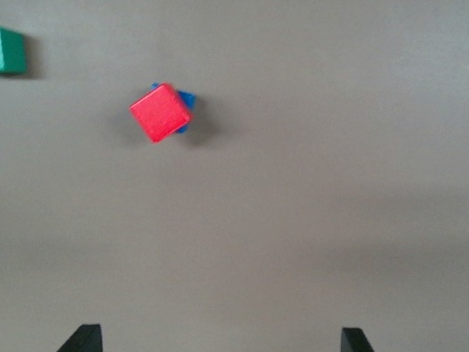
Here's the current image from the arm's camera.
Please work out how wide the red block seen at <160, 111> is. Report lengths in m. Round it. Approximately 0.05 m.
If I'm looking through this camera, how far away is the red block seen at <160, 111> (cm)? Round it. Roughly 45 cm.
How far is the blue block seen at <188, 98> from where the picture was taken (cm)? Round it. Its depth is about 50 cm.
